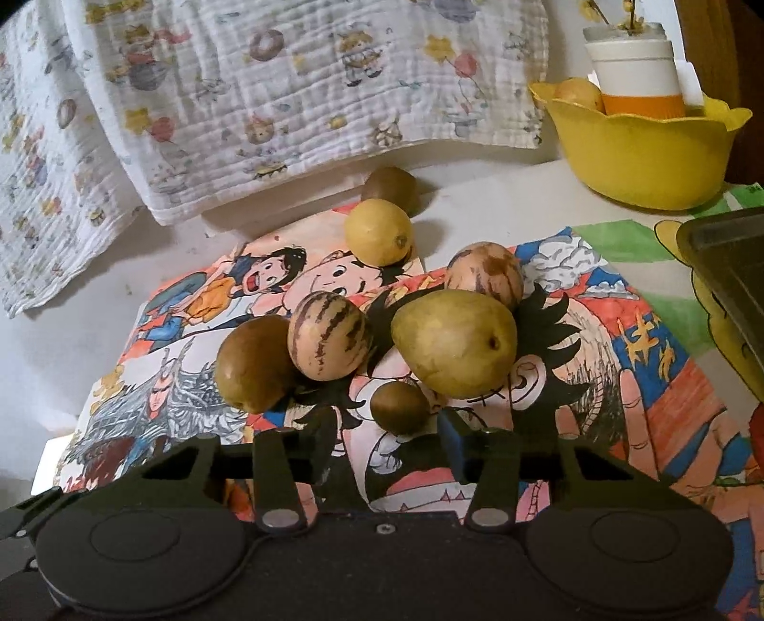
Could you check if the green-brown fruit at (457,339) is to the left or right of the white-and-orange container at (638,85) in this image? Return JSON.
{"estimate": "left"}

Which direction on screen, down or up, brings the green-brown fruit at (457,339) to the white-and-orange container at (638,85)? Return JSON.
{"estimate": "up"}

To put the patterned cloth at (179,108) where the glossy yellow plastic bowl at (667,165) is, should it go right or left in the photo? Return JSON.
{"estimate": "right"}

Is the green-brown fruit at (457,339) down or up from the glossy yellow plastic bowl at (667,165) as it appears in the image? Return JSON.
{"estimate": "down"}

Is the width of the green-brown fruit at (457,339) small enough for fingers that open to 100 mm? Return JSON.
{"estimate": true}

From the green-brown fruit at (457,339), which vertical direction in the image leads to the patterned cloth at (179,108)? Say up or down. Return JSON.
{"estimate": "up"}

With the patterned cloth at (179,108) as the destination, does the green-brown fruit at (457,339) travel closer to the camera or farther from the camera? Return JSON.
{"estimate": "farther"}

